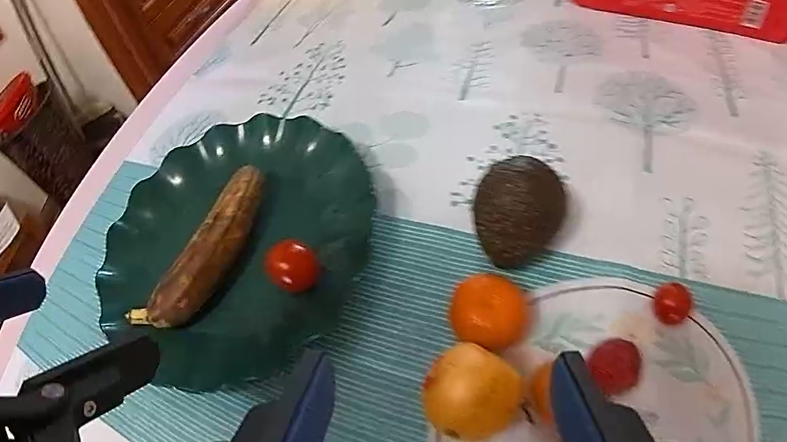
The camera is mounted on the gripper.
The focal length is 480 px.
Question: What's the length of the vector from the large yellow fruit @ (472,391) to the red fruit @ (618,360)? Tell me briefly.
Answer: Close to 8.7 cm.

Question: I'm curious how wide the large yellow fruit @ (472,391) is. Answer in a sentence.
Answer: I'd say 5.0 cm.

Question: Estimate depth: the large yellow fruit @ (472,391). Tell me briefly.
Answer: 22.5 cm, roughly.

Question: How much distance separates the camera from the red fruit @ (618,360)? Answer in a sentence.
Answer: It's about 24.9 cm away.

